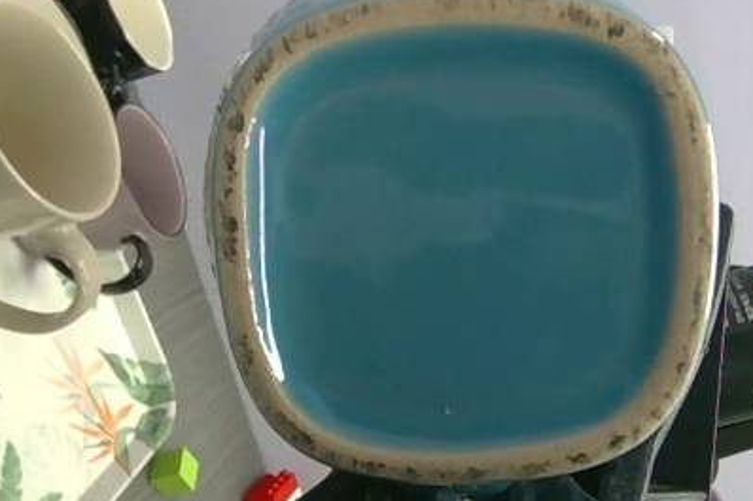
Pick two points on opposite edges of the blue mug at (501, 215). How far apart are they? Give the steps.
True size ≈ 5.6 cm
Edge pixels: (207, 215), (716, 215)
Apparent size = 716 - 207 = 509 px
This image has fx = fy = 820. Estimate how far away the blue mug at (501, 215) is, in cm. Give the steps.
Distance = focal length × true size / apparent size = 820 × 5.6 / 509 = 9.0 cm
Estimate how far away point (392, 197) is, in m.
0.089
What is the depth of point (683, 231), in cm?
9.0
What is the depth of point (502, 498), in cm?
11.2
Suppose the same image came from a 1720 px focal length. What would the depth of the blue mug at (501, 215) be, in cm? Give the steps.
Distance = focal length × true size / apparent size = 1720 × 5.6 / 509 = 18.9 cm
